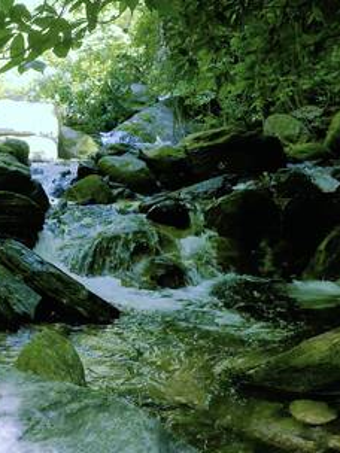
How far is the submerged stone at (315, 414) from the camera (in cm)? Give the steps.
Opposite edges: (287, 408), (337, 416)
Physical span ≈ 29.3 cm
Span in pixels = √((337 - 287)² + (416 - 408)²) = 51 px
Focal length ≈ 550 px
Depth = focal length × physical span / span in pixels = 550 × 29.3 / 51 = 316.0 cm
